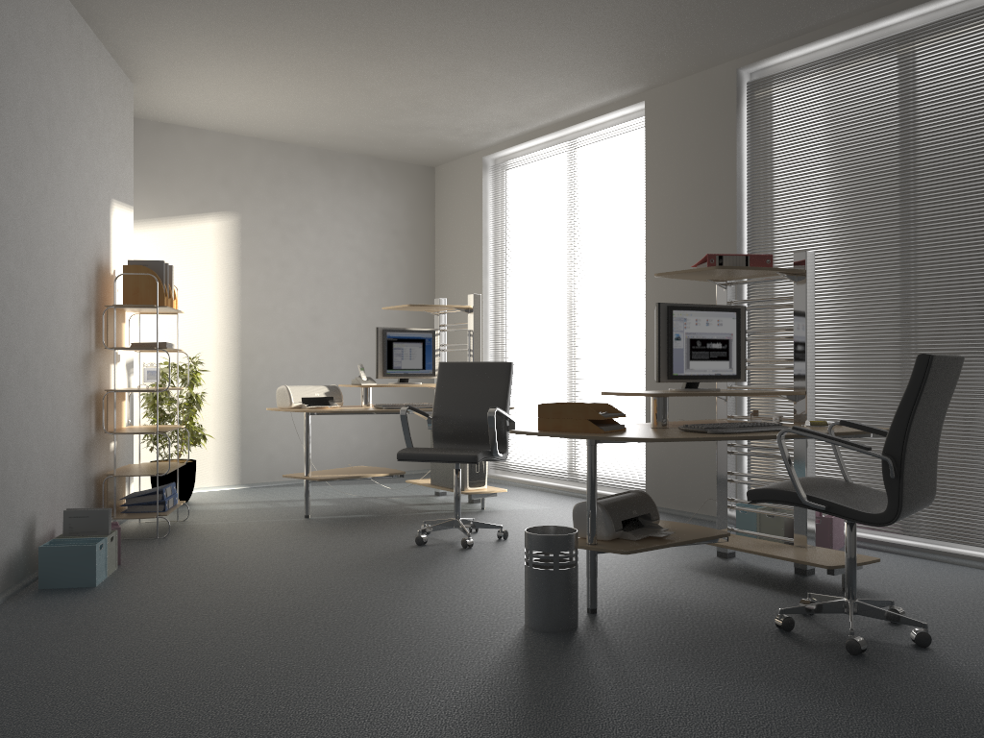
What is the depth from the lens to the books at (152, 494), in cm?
530.6
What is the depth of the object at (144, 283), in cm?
525.6
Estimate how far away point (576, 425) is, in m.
3.627
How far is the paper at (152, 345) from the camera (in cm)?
541.6
